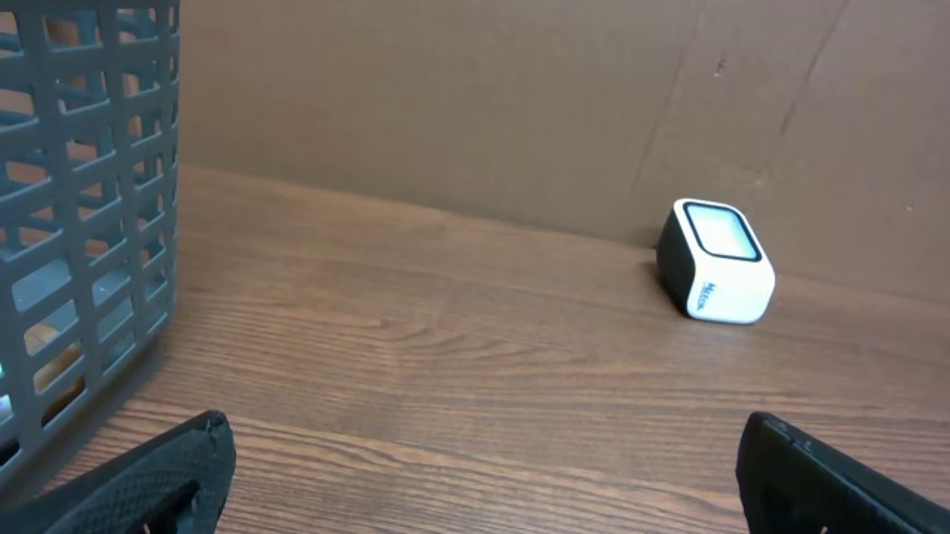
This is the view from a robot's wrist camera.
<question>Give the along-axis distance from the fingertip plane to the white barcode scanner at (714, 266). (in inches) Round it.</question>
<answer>14 in.</answer>
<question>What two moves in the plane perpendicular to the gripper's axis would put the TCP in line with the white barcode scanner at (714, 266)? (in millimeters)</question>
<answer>234 mm to the right / 135 mm down.</answer>
